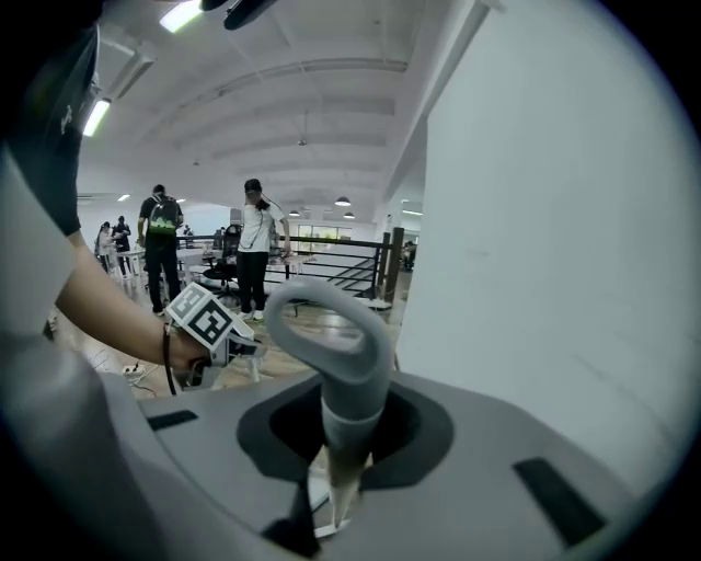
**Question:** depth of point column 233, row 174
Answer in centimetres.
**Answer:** 442.5 centimetres.

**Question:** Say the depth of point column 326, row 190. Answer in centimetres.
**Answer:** 511.4 centimetres.

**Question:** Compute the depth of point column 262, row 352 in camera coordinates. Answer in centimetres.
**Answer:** 30.2 centimetres.

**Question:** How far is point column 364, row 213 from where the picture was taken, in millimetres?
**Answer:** 5405 millimetres.

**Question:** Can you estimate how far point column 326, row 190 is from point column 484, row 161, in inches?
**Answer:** 216.9 inches.

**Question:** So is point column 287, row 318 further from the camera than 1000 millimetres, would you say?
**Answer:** Yes.

